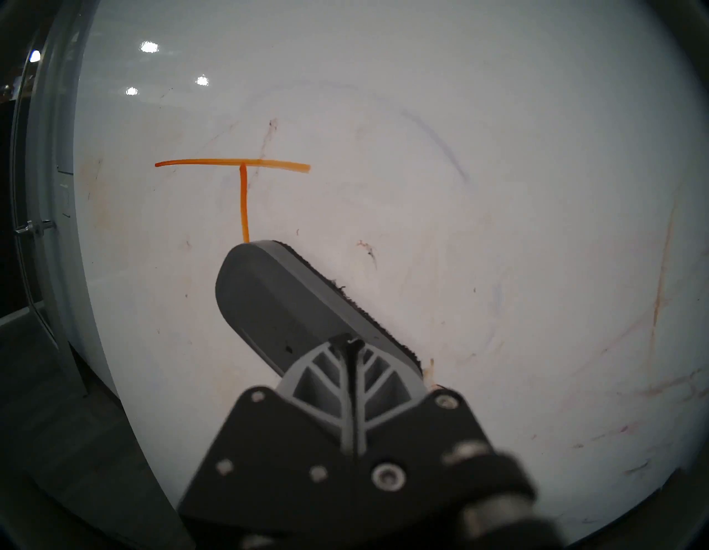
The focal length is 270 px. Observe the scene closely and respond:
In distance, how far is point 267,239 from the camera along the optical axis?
0.151m

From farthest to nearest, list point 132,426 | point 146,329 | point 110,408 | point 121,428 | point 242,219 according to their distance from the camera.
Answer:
point 110,408, point 121,428, point 132,426, point 146,329, point 242,219

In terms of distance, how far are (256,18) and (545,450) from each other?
0.900 feet

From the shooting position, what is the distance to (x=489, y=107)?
9.4 centimetres

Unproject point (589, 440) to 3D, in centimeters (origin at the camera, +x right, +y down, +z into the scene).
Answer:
(12.6, 9.0, 11.0)

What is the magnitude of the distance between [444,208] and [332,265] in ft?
0.202

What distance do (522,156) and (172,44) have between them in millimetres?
212

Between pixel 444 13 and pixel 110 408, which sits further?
pixel 110 408

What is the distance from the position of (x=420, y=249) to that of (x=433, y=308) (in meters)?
0.029

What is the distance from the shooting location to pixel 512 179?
0.098 meters

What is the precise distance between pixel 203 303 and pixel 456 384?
17.4 centimetres

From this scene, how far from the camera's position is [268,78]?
0.405 ft

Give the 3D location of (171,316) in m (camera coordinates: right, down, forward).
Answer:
(-0.150, 0.039, 0.211)

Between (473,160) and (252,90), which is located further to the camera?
(252,90)

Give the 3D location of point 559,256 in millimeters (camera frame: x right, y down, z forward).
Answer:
(83, -5, 99)

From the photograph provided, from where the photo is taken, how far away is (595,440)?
10.9cm

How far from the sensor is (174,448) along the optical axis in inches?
12.13

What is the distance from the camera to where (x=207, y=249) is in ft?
0.563

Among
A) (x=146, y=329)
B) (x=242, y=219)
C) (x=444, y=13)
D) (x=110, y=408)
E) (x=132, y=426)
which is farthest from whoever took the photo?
(x=110, y=408)

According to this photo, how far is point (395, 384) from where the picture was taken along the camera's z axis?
0.091 m

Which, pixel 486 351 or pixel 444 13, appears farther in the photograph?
pixel 486 351

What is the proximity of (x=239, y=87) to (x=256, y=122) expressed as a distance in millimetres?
22

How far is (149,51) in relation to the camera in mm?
147
